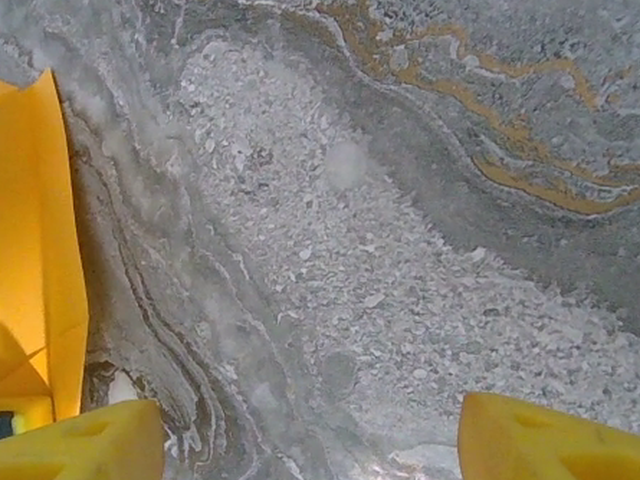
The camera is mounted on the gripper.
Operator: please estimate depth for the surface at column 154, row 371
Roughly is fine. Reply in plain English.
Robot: In this image, the depth of the surface at column 154, row 371 is roughly 19 centimetres.
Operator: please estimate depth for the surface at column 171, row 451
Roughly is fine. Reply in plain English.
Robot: In this image, the depth of the surface at column 171, row 451 is roughly 19 centimetres.
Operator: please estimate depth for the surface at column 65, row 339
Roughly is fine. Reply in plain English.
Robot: In this image, the depth of the surface at column 65, row 339 is roughly 22 centimetres.
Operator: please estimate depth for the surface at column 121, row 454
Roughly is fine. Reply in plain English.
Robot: In this image, the depth of the surface at column 121, row 454 is roughly 8 centimetres.
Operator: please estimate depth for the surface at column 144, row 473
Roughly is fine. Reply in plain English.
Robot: In this image, the depth of the surface at column 144, row 473 is roughly 9 centimetres.
